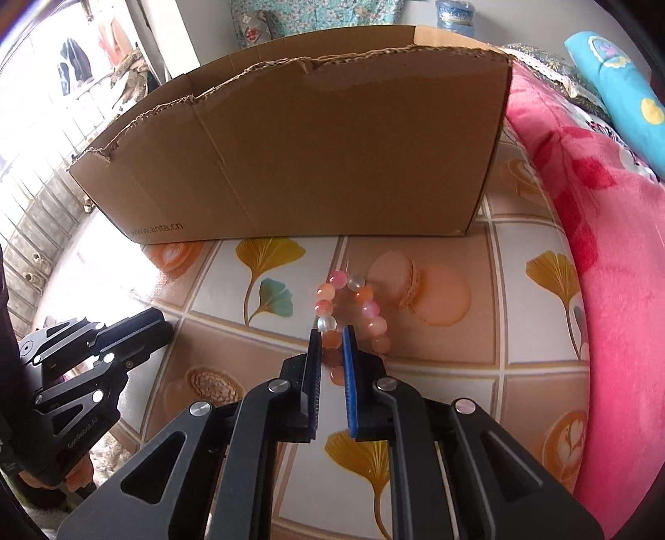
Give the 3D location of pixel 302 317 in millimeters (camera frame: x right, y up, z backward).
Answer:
(-15, -24, -140)

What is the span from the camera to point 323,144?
4.10 inches

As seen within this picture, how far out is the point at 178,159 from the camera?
0.113m

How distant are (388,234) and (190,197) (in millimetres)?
129

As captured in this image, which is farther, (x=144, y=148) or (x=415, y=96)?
(x=144, y=148)

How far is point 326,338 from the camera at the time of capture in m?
0.123

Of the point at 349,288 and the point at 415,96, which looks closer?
the point at 415,96

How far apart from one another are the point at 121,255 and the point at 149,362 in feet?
0.473

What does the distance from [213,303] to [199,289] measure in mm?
20

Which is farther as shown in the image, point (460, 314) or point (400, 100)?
point (460, 314)

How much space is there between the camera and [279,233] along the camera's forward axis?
0.550 feet

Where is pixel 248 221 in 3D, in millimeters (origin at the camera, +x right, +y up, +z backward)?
(-53, 35, -159)

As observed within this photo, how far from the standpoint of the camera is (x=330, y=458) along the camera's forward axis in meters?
0.098

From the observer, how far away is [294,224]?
0.516 feet

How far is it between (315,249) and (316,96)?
0.097 metres

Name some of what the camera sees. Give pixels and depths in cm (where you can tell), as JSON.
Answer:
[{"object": "pink blanket", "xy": [603, 249]}, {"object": "cardboard box", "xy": [311, 145], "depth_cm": 10.5}]

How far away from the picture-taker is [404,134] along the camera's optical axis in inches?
3.70

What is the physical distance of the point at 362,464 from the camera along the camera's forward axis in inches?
3.71
